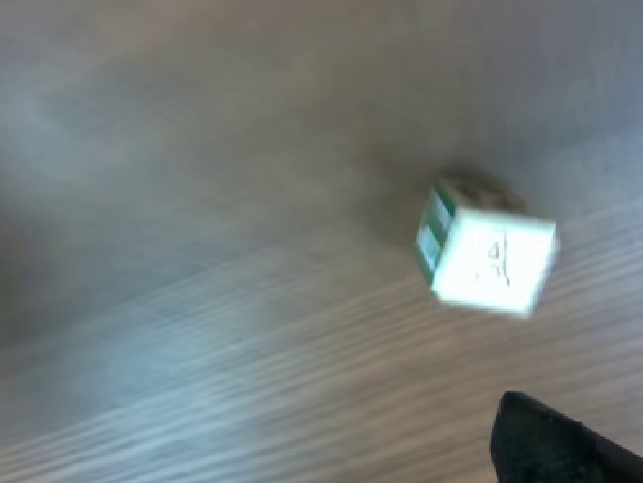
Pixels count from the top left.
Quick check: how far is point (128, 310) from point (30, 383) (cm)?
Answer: As the crow flies, point (128, 310) to point (30, 383) is 6.4 cm.
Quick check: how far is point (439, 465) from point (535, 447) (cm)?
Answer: As the crow flies, point (439, 465) to point (535, 447) is 17.4 cm.
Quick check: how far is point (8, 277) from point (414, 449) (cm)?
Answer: As the crow flies, point (8, 277) to point (414, 449) is 18.8 cm.
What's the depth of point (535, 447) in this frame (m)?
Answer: The z-distance from the camera to point (535, 447) is 0.089 m.
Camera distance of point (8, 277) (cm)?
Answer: From where the picture was taken, point (8, 277) is about 19.8 cm away.
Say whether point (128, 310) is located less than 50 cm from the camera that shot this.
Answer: Yes.
